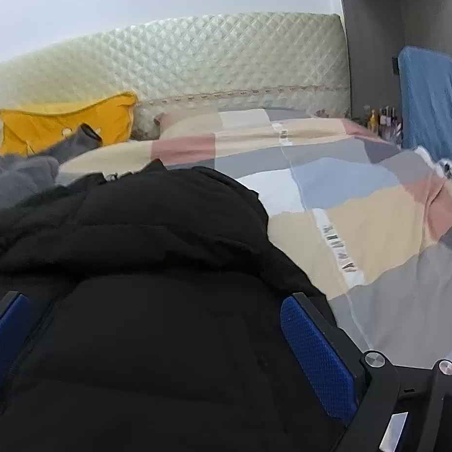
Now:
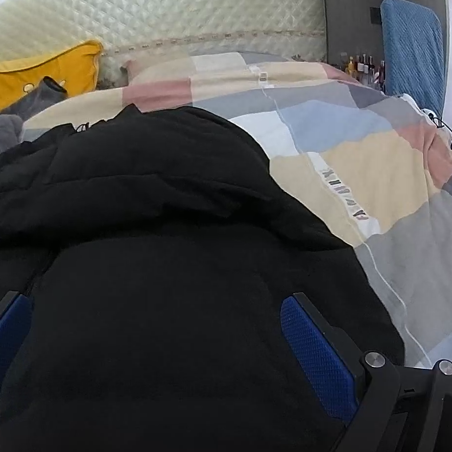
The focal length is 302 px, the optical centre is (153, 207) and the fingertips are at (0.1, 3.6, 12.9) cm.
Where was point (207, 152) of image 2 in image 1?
[209, 210]
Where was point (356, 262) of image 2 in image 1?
[328, 309]
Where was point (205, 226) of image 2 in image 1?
[204, 272]
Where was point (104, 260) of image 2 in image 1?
[114, 292]
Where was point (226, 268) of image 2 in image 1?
[214, 307]
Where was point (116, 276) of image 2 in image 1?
[121, 305]
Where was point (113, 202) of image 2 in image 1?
[127, 246]
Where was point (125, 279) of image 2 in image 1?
[128, 308]
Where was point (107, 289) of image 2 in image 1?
[112, 314]
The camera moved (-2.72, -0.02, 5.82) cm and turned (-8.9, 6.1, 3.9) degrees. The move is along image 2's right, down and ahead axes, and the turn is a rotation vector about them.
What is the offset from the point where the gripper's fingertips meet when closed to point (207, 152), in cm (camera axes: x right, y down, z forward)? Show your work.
Same point in image 1: (209, 210)
Lens distortion: small
With the camera's turn undone = (209, 210) rotated by (8.9, -6.1, -3.9) degrees = (175, 160)
Disparity in x = 175 - 207 = -32 px
Pixels from centre = 175 - 153 = 22 px
Depth = (focal length * move right - pixels from centre * move ahead) / disparity = (302 * (-2.72) - 22 * 5.82) / (-32) = (-821.44 - 128.04) / (-32) = -949.48 / (-32) = 29.7 cm
Right of the camera = (x - centre x) * depth / focal length = (207 - 153) * 29.7 / 302 = 5.3 cm
Down from the camera = (y - centre y) * depth / focal length = (152 - 207) * 29.7 / 302 = -5.4 cm
Offset = (right, down, depth) - fingertips = (5.3, -5.4, 29.7) - (0.1, 3.6, 12.9) = (5.2, -9.0, 16.8) cm
Between the fingers? no
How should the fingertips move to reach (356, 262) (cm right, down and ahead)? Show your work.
Same point in image 1: (328, 309)
Lens distortion: too large to triangulate
Depth: about 21.8 cm
Right of the camera: about 17.9 cm
Down from the camera: about 4.9 cm
Offset = (right, down, depth) - fingertips = (17.9, 4.9, 21.8) - (0.1, 3.6, 12.9) = (17.8, 1.3, 8.9) cm
Between the fingers? no
